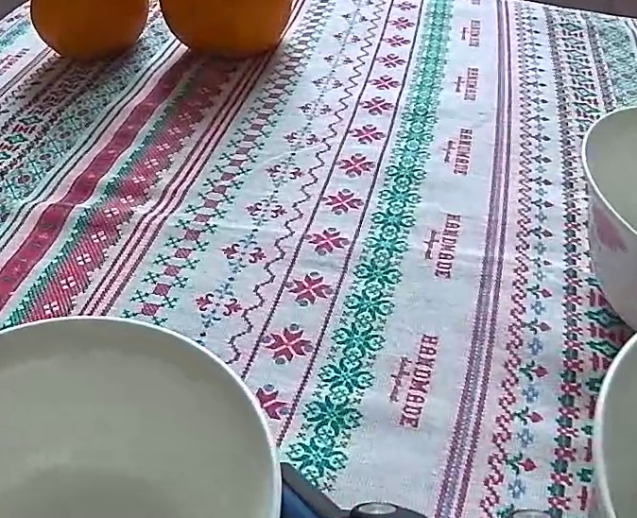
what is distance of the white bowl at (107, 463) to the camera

Roughly 6.4 inches

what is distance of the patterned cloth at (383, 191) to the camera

Roughly 12.6 inches

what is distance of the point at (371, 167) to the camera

Roughly 13.1 inches

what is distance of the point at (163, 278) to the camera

Roughly 11.1 inches

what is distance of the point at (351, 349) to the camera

Roughly 9.9 inches

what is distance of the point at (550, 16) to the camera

Roughly 18.1 inches

